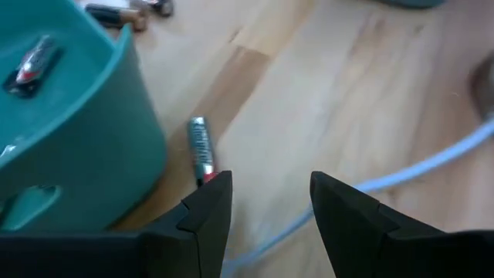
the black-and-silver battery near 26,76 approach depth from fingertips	74 millimetres
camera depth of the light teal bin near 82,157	72 millimetres
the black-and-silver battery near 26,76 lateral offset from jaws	left 160 millimetres
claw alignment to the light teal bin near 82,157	left 59 millimetres, up 26 millimetres
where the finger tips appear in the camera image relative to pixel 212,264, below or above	above
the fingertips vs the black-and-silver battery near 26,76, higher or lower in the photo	lower
